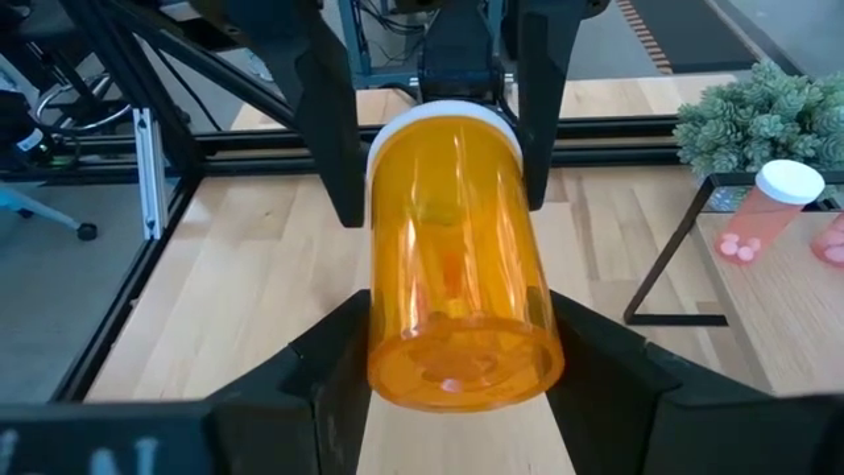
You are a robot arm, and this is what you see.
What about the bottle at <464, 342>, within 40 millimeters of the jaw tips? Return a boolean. True
